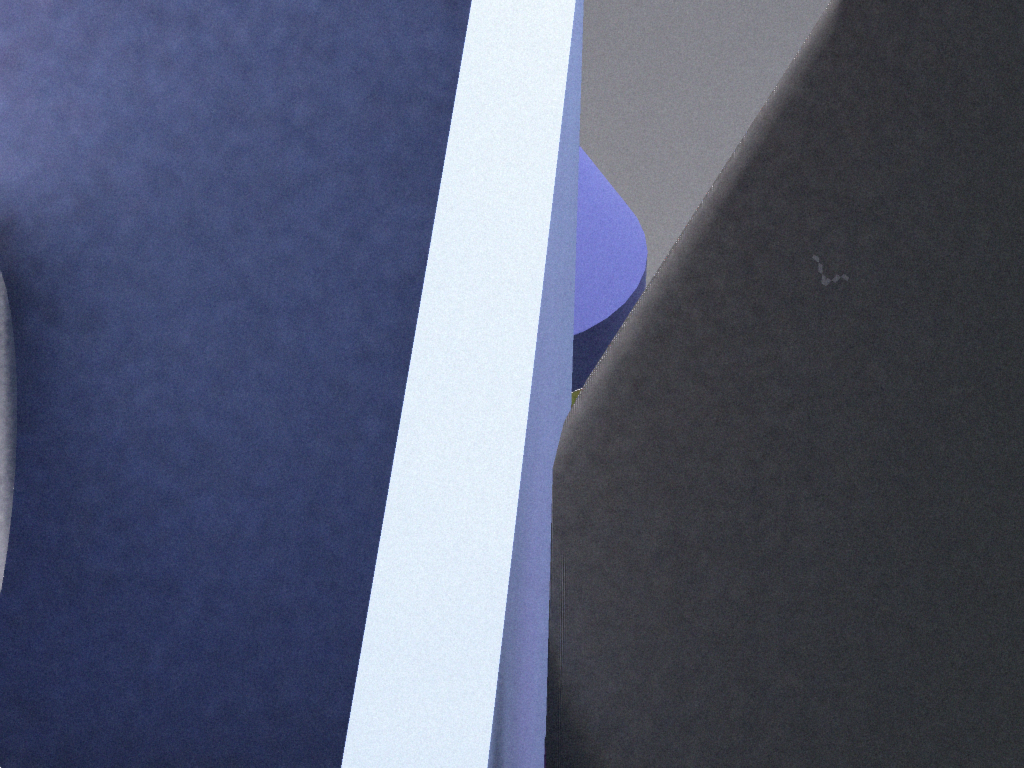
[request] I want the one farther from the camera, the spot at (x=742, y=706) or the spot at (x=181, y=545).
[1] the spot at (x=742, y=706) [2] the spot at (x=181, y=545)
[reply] 2
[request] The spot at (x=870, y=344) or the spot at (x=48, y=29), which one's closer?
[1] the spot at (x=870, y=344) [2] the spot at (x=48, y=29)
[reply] 1
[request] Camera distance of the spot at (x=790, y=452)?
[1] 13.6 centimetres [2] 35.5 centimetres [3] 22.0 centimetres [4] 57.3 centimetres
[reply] 3
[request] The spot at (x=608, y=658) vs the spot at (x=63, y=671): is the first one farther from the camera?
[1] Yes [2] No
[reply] 2
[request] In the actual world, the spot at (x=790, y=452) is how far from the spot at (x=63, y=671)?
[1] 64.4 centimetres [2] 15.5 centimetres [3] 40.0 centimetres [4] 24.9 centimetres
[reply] 4
